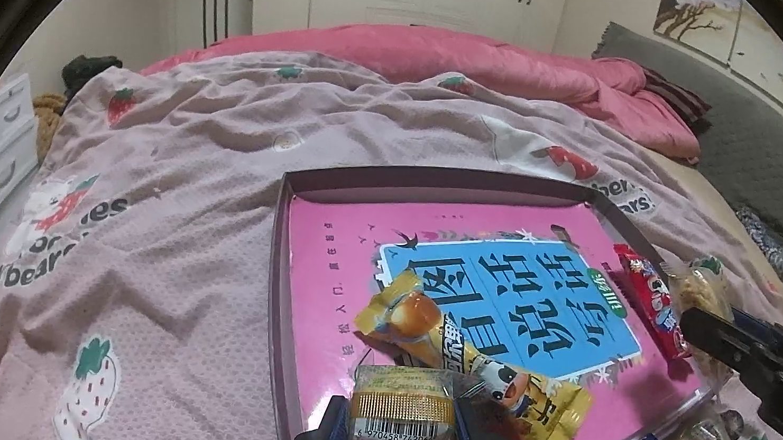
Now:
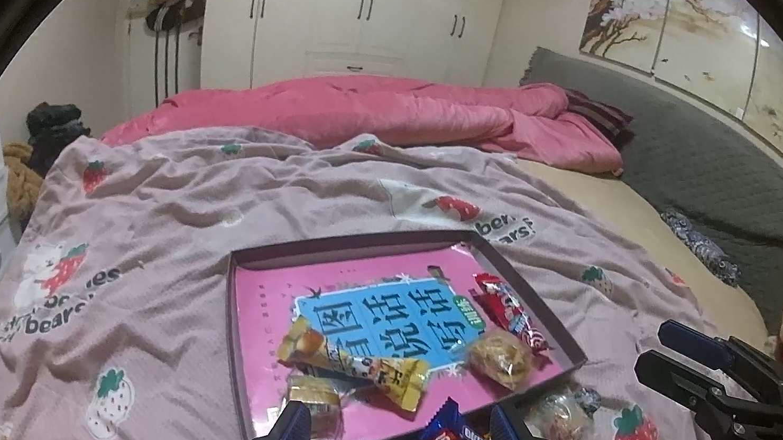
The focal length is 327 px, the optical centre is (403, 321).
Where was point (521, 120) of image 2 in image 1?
[604, 89]
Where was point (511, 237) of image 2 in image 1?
[631, 208]
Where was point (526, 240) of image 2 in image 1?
[647, 213]
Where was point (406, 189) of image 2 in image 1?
[513, 131]
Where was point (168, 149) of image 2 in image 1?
[212, 72]
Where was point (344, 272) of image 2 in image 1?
[448, 218]
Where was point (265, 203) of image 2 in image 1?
[333, 127]
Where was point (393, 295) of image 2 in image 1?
[518, 256]
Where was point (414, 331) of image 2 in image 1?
[552, 311]
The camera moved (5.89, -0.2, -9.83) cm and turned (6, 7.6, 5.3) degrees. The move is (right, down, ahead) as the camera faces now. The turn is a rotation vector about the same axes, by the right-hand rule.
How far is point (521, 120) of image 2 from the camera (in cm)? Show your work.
Same point in image 1: (604, 89)
Lens distortion: too large to triangulate
Depth by eye ≈ 93.6 cm
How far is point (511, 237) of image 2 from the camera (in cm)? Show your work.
Same point in image 1: (631, 208)
Lens distortion: too large to triangulate
Depth by eye ≈ 44.4 cm
